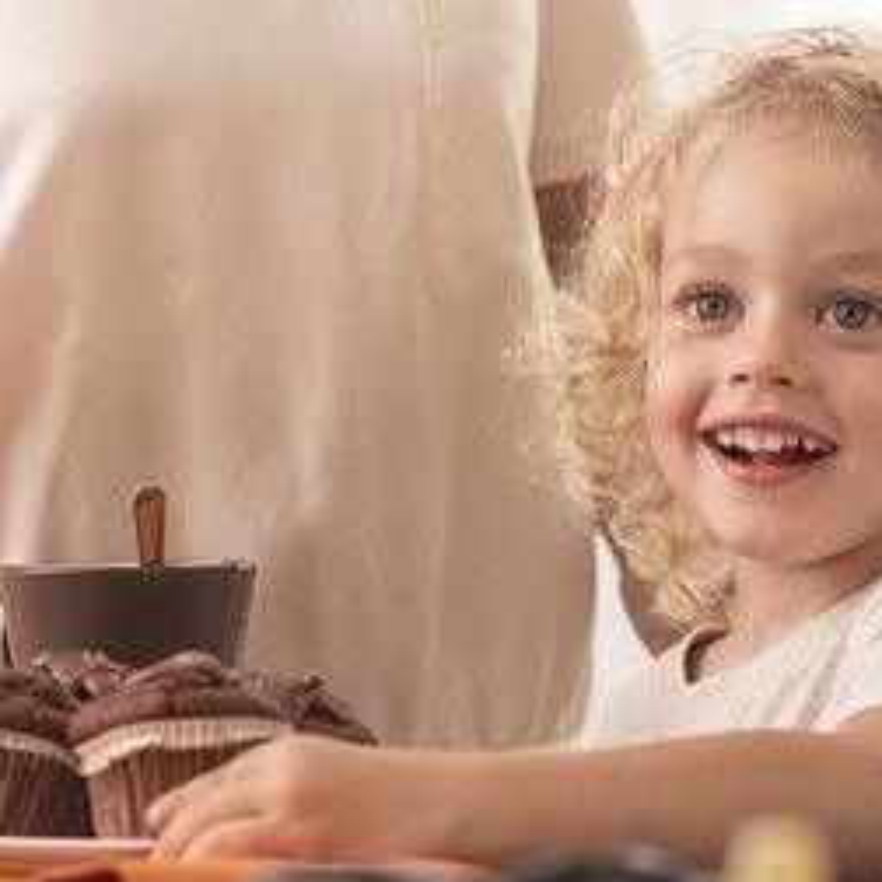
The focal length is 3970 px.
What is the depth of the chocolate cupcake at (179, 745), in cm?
112.9
